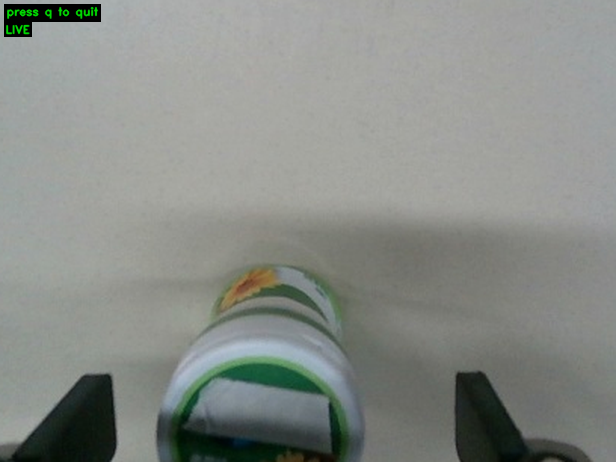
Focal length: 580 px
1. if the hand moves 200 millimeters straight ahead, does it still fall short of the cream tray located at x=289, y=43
no
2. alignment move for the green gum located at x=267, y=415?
left by 4 millimeters / down by 6 millimeters
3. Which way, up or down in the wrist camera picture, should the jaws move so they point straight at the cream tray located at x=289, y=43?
up
